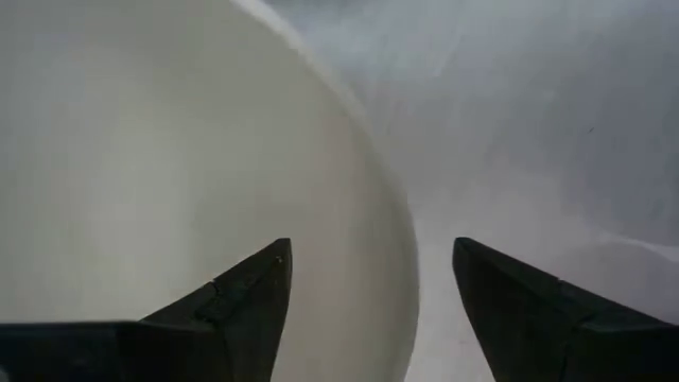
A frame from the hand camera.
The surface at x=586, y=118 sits 161 millimeters from the camera.
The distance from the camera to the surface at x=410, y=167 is 164 millimeters.
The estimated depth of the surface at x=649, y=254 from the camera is 178 millimeters.
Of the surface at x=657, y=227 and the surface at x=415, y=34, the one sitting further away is the surface at x=657, y=227.
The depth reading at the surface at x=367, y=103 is 156 millimeters.
